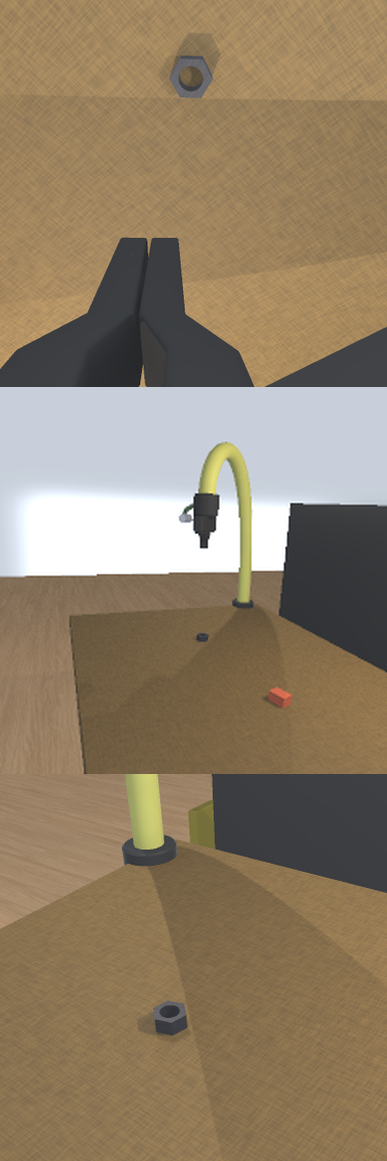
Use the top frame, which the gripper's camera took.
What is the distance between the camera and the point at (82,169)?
0.389 m
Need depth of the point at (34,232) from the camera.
0.429 m
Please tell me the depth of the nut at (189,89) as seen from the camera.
0.335 m
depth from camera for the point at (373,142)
0.364 m
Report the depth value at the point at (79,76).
0.344 m
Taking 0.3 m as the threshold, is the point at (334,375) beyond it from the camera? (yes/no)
yes
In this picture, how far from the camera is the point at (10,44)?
0.333 m
